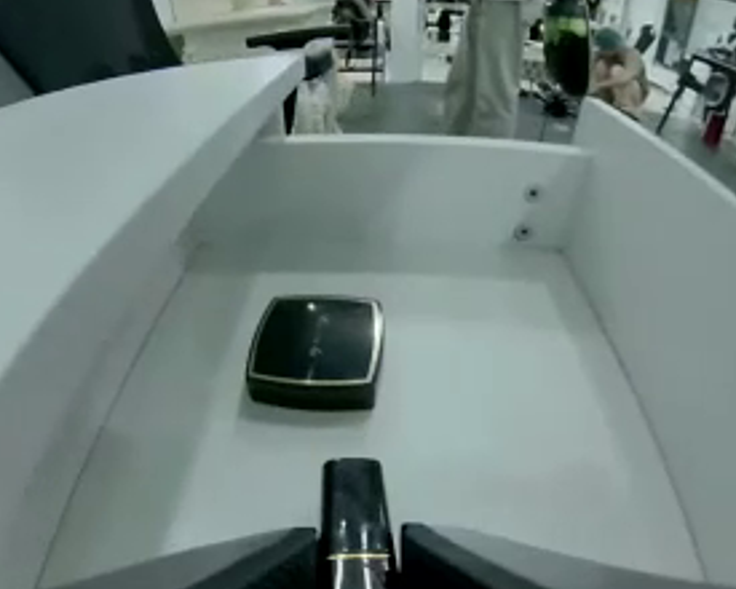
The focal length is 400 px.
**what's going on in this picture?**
a gripper is holding a shiny black tube with a gold band over an open white drawer that has a black compact-like case in it, with people in the room behind.

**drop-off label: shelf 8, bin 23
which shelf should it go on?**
it should go on shelf 8.

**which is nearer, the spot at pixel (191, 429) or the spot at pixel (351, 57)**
the spot at pixel (191, 429)

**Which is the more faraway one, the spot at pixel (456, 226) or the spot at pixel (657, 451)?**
the spot at pixel (456, 226)

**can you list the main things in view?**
black compact, black tube, gripper, white drawer, people

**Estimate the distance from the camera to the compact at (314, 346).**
approx. 19.4 cm

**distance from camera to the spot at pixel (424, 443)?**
approx. 17.3 cm

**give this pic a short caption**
gripper working in an open white drawer

